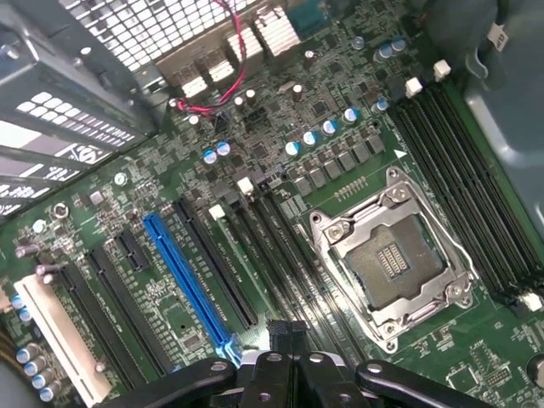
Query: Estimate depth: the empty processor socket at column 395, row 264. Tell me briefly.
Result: 211 millimetres.
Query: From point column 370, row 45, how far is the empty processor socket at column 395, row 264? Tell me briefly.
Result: Somewhere around 140 millimetres.
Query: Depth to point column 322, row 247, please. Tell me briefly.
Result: The camera is 209 millimetres from point column 322, row 247.
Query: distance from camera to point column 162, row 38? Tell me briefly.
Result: About 157 millimetres.
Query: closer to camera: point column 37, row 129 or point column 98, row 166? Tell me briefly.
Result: That would be point column 37, row 129.
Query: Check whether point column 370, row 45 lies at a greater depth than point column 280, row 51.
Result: yes
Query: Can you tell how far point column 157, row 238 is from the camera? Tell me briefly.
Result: Estimated at 198 millimetres.
